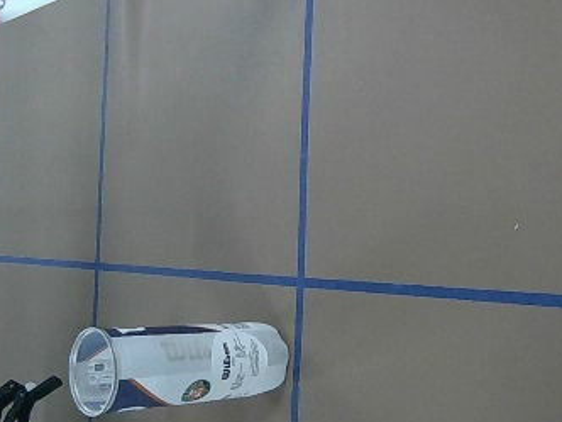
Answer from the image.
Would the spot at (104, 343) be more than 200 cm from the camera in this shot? No
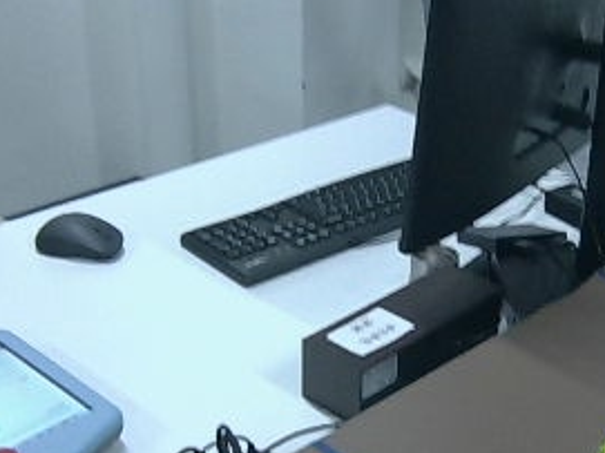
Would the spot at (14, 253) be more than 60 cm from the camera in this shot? Yes
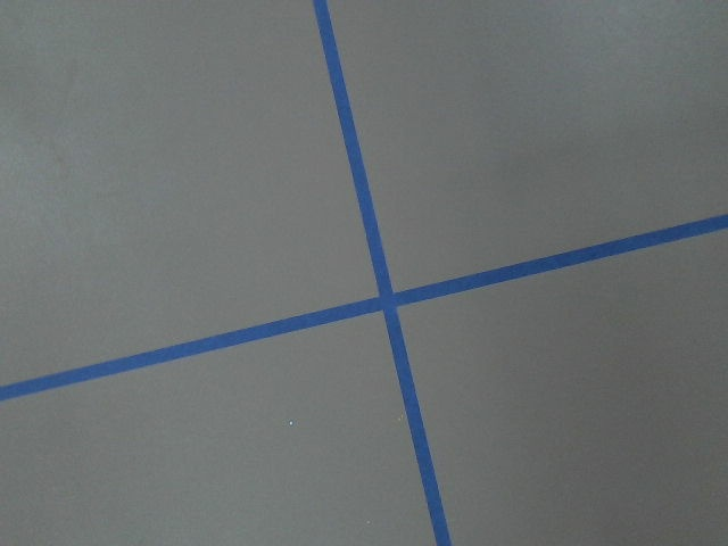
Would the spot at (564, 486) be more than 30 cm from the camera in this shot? Yes
